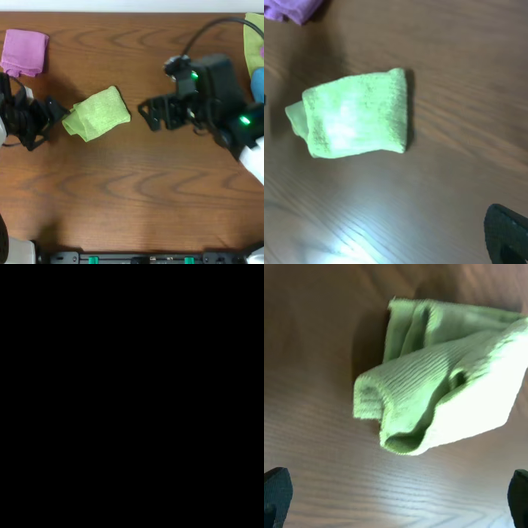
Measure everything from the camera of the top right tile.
- the cloth at <358, 113> observed depth: 33 cm
